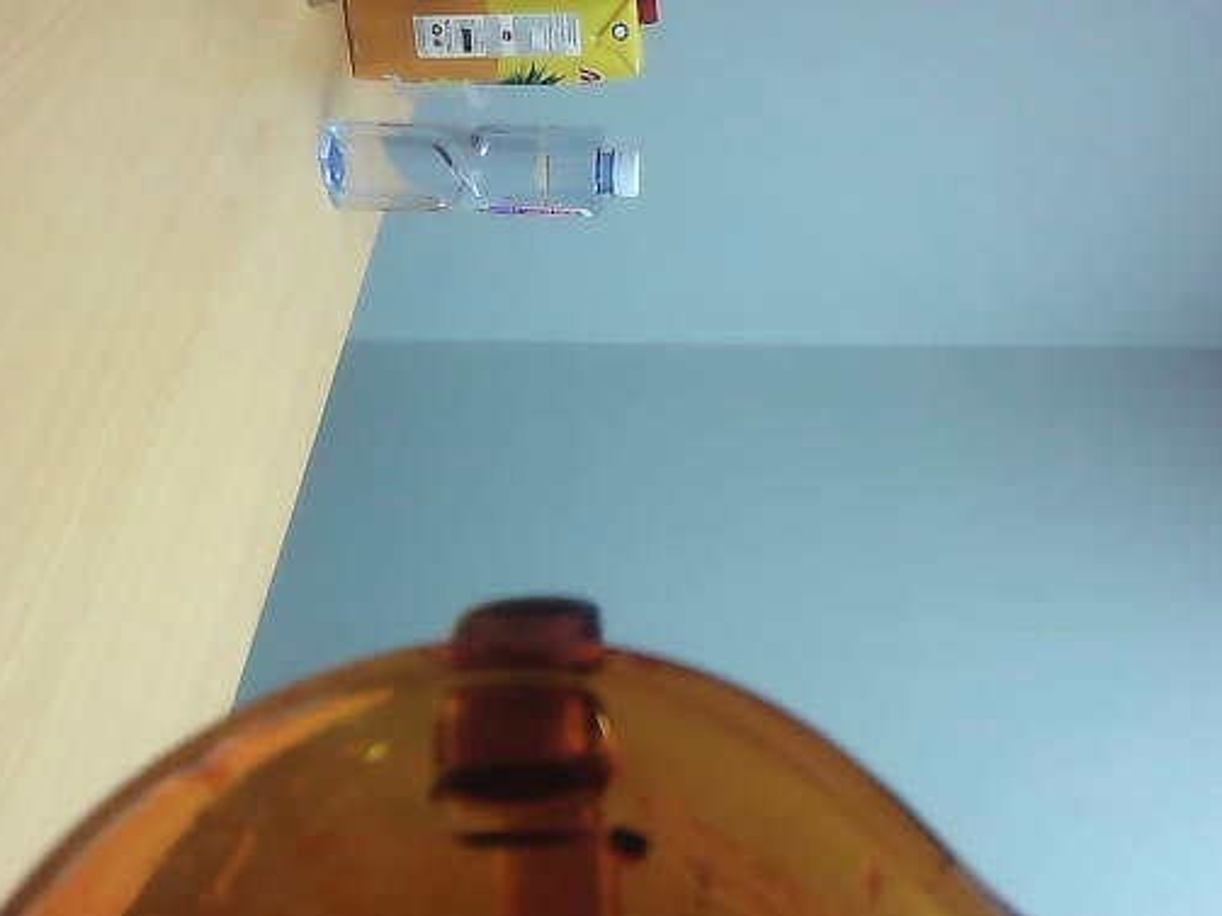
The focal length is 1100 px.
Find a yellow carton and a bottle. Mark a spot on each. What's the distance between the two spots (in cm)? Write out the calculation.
Yellow carton: pixel (494, 40), depth ≈ 84.9 cm
Bottle: pixel (479, 164), depth ≈ 81.6 cm
Gap in the image plane ≈ 10.7 cm
Depth gap = 84.9 − 81.6 = 3.3 cm
Straight-line distance = √(gap in the image plane² + depth gap²) = √(10.7² + 3.3²) = 11.2 cm
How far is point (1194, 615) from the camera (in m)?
2.084
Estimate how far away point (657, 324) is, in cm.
252.3
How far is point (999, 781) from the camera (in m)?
1.879
